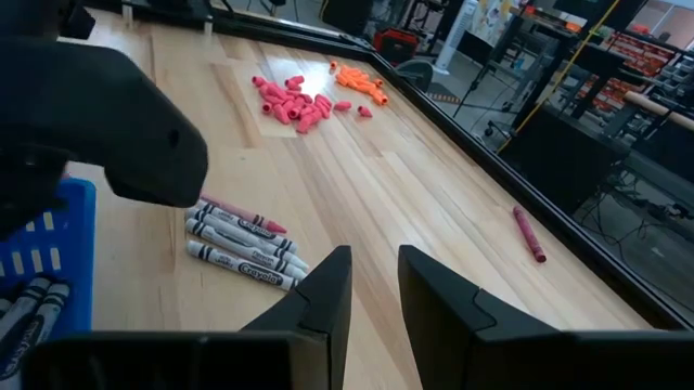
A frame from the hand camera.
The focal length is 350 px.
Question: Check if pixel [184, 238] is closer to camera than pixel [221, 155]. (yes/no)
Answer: Yes.

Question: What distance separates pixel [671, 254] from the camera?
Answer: 242 centimeters, roughly.

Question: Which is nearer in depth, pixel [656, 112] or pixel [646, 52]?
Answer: That's pixel [656, 112].

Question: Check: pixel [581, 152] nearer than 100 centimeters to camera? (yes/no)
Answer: No.

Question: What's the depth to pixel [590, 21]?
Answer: About 231 centimeters.

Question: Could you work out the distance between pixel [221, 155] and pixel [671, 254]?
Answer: I'd say 321 centimeters.

